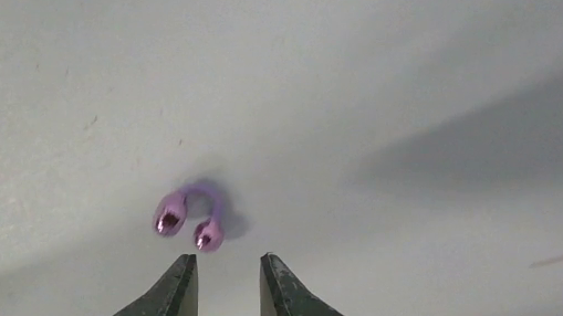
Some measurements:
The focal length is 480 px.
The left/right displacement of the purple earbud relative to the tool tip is 2 centimeters to the left.
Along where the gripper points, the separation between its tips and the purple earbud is 4 centimeters.
